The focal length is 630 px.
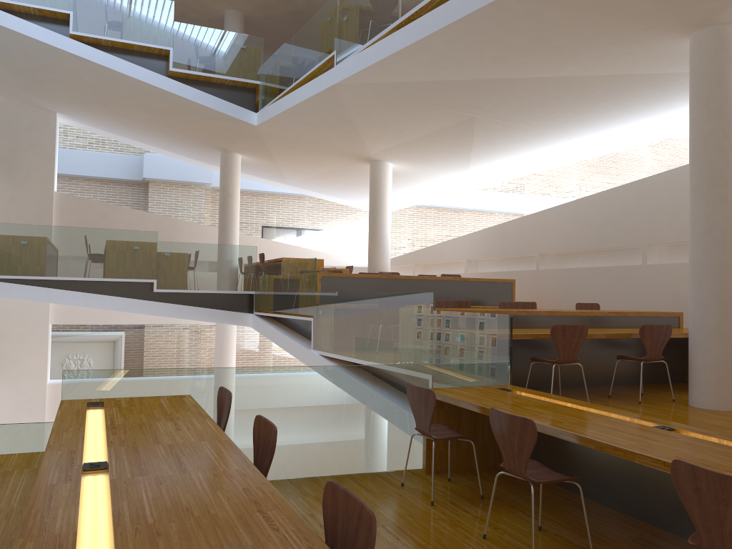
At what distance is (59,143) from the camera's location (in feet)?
45.4

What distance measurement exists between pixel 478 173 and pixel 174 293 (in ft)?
19.4

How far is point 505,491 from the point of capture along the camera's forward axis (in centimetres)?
417

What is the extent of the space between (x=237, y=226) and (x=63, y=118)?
15.3 ft

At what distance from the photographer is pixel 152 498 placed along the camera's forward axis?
203cm

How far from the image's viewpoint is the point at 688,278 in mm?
7739

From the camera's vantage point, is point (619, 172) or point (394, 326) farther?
point (619, 172)

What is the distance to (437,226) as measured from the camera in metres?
13.7

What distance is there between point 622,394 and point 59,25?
31.5 feet

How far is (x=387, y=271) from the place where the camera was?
11938mm

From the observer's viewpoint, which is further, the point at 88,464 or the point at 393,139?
the point at 393,139

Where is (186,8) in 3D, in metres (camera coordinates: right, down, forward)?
(-3.80, -5.63, 13.44)

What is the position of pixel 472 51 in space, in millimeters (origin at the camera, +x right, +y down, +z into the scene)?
(1080, -2257, 6404)

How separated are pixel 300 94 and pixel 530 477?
7069 millimetres

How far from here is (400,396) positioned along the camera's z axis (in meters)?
4.62

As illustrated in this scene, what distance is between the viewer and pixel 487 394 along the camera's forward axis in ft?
14.3

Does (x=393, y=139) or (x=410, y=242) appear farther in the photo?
(x=410, y=242)

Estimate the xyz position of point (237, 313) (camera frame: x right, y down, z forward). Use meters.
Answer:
(-2.14, 0.65, 10.59)

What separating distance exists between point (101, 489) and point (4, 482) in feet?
4.58

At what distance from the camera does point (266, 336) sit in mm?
9927

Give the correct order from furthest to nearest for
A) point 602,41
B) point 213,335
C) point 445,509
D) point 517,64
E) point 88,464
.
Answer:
point 213,335
point 517,64
point 602,41
point 445,509
point 88,464

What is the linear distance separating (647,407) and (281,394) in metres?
3.15

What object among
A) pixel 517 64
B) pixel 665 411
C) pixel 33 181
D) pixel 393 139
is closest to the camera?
pixel 665 411
